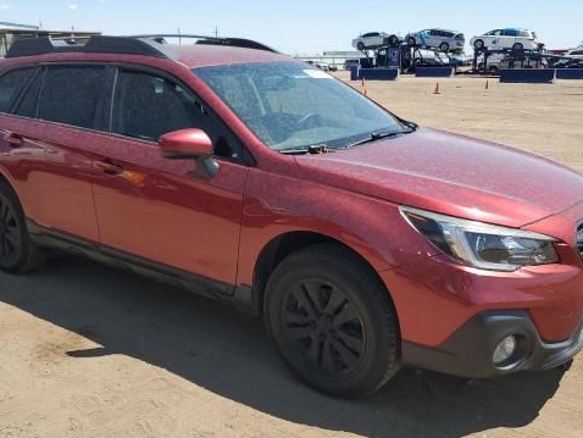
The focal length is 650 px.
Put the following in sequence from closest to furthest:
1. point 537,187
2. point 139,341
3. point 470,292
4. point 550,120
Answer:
point 470,292, point 537,187, point 139,341, point 550,120

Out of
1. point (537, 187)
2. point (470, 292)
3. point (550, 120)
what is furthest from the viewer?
point (550, 120)

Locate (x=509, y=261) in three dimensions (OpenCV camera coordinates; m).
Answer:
(0.96, 0.19, 2.88)

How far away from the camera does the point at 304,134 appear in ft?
12.4

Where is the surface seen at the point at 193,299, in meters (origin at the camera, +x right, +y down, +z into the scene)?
(-0.72, 0.59, 4.70)

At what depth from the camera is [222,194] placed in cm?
353

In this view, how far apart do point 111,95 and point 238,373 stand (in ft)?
6.58

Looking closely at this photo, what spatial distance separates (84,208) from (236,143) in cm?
137

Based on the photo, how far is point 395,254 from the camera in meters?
2.94

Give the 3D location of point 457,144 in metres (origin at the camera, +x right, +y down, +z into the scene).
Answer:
(1.04, -0.47, 4.09)

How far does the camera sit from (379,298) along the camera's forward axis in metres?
3.04

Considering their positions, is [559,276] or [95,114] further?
[95,114]

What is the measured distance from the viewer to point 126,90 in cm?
417

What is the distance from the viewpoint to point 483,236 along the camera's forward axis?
2.87 meters

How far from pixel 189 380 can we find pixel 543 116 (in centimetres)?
1566

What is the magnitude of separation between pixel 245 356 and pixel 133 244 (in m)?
1.02

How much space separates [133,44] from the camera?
4.21m

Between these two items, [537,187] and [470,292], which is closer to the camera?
[470,292]

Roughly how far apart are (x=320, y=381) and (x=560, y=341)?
3.86ft

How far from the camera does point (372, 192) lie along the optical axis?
3.08 metres

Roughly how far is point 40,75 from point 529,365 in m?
3.91

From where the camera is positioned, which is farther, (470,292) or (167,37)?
(167,37)

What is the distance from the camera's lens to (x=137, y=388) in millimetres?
3454
